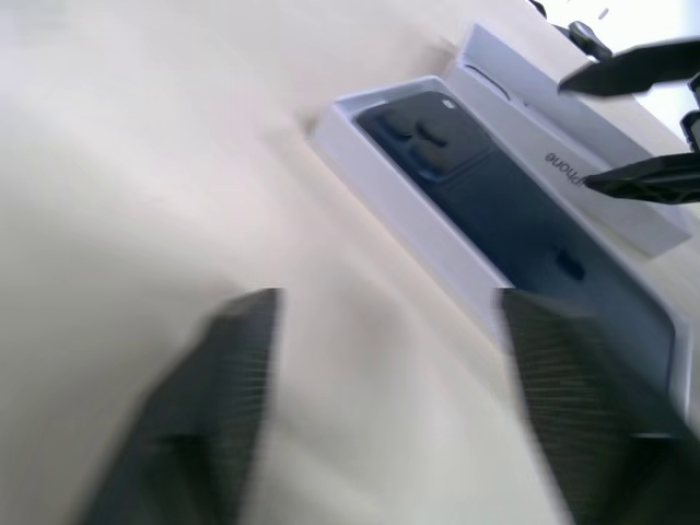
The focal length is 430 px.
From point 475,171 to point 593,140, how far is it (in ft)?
0.596

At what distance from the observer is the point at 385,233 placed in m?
0.168

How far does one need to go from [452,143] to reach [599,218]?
14.7cm

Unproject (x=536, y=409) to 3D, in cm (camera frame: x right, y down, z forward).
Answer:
(3.6, 2.8, 8.3)

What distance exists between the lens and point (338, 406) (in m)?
0.115

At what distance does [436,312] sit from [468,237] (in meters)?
0.029

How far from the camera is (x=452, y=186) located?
0.551 ft

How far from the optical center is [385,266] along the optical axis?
15.7 centimetres

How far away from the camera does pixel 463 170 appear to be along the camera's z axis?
7.06 inches

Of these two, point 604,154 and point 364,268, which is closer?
point 364,268

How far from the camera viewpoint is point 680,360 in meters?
0.182

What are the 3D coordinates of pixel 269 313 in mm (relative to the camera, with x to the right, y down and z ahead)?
(-18, 11, 99)

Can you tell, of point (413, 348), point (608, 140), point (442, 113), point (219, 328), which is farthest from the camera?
point (608, 140)

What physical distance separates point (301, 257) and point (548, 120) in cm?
25.5

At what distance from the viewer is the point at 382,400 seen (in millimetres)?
122

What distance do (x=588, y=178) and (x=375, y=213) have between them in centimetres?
15.6

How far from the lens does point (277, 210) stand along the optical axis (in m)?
0.147

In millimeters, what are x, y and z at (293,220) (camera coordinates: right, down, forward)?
(-19, -15, 148)

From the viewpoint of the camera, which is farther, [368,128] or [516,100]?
[516,100]

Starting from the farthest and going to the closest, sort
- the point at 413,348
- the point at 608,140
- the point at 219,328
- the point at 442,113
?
the point at 608,140 > the point at 442,113 > the point at 413,348 > the point at 219,328

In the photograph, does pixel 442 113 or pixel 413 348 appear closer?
pixel 413 348

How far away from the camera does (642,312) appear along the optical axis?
186mm
